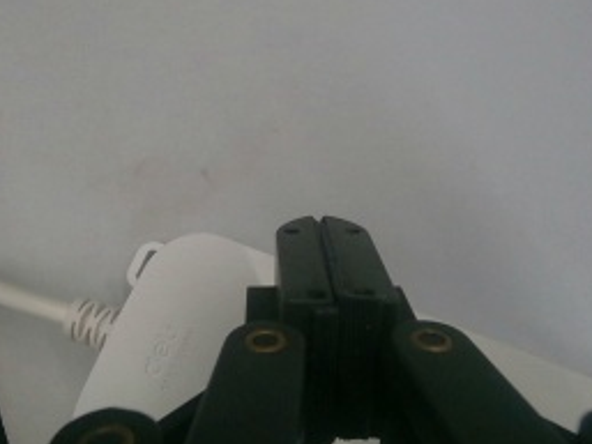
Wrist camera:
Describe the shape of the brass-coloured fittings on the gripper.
Small round rings

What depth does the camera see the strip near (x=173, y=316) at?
Looks like 126 mm.

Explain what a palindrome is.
A palindrome is a word or phrase that reads the same forwards and backwards, such as "level".

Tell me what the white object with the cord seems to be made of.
It seems to be made of plastic.

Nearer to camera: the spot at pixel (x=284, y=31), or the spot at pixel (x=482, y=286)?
The spot at pixel (x=482, y=286) is in front.

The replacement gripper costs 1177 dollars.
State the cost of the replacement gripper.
1177 dollars

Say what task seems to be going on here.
A gripper seems to be positioned over a white corded device, perhaps to handle it, though the exact task isn't clear.

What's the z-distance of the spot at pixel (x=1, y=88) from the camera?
180 mm from the camera.

